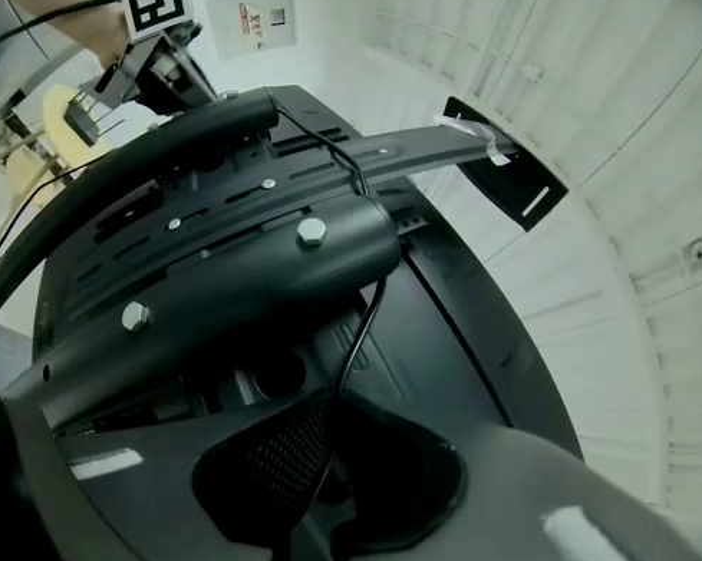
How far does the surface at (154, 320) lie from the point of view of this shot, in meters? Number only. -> 0.076
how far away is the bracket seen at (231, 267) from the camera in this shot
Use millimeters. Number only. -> 89
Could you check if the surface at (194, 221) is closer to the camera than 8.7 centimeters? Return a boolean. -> False
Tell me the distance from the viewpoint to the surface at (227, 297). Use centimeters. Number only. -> 8.6
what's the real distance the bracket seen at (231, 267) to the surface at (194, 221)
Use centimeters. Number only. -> 10.8
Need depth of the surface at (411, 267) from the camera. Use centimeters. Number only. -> 26.1
